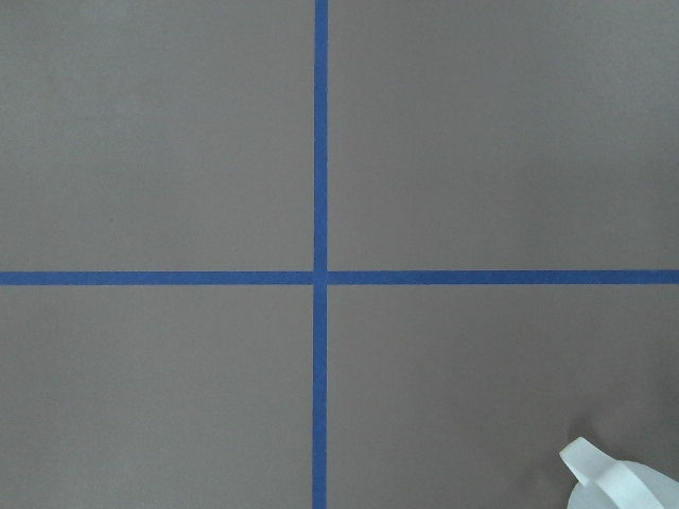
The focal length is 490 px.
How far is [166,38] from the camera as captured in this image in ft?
1.254

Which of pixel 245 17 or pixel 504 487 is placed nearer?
pixel 504 487

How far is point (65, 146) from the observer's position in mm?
378

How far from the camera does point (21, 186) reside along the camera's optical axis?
0.377 meters

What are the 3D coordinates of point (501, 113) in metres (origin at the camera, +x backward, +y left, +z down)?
(-0.360, -0.118, -0.105)

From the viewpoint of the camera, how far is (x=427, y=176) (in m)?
0.359

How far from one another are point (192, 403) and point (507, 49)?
0.346 metres

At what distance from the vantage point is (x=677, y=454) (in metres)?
0.329

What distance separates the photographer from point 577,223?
1.146 ft

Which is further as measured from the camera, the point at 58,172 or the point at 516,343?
the point at 58,172

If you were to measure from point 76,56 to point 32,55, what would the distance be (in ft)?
0.122

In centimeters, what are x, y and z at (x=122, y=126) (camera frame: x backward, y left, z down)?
(-37.7, 16.6, -10.0)

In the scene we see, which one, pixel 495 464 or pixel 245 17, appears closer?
pixel 495 464

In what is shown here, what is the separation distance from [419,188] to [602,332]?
0.161 m

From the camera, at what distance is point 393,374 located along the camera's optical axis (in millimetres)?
347

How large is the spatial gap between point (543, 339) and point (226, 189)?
252 millimetres

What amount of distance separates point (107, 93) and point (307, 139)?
0.160 meters

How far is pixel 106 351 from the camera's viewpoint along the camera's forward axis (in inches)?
14.20

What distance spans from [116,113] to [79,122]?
1.18 inches

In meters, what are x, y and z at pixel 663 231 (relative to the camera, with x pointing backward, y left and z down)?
(-0.345, -0.227, -0.018)

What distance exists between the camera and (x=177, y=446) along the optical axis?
351 mm
